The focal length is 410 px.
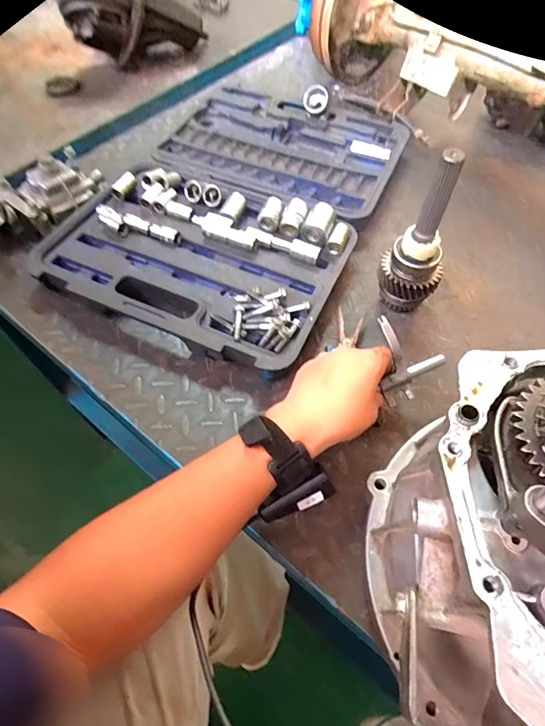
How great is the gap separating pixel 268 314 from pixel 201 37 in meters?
0.660

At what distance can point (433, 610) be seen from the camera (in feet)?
0.813

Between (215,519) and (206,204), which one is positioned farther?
(206,204)

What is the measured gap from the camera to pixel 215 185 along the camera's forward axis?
1.867 feet

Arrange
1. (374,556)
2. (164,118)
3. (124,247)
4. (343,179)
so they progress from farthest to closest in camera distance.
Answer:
(164,118), (343,179), (124,247), (374,556)

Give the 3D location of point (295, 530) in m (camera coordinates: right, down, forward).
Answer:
(0.023, 0.163, 0.402)

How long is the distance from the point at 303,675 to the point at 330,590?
55.2 cm

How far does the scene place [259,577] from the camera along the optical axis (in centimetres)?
57.1

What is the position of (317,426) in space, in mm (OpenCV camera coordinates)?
(37, 52, 339)

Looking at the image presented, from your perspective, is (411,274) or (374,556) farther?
(411,274)

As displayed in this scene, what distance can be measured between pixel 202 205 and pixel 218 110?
0.800 ft

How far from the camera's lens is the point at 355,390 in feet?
1.185

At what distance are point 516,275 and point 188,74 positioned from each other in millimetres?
685

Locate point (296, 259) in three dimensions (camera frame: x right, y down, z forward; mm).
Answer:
(31, -135, 533)

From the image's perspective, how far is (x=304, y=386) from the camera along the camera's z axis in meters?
0.369

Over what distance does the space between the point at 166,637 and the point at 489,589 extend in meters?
0.263

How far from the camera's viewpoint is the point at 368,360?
376 mm

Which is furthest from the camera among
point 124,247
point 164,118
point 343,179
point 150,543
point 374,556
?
point 164,118

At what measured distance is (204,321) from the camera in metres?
0.481

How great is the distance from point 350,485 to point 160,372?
0.253m

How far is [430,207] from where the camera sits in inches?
17.36

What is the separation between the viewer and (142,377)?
1.583 ft

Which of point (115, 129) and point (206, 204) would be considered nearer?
point (206, 204)
